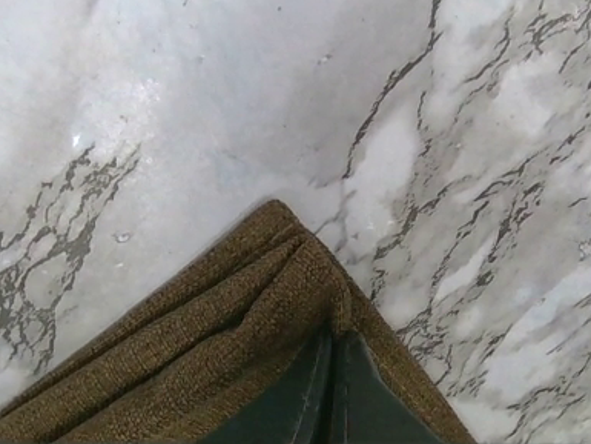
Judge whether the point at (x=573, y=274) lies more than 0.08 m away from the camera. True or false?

true

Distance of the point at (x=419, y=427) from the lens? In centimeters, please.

roughly 8.3 cm

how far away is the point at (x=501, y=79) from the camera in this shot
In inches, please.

roughly 5.3 in

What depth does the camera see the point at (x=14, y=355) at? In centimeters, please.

roughly 15.2 cm

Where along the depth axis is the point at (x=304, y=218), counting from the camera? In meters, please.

roughly 0.143 m

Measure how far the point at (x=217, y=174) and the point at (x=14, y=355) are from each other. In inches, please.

roughly 2.7 in

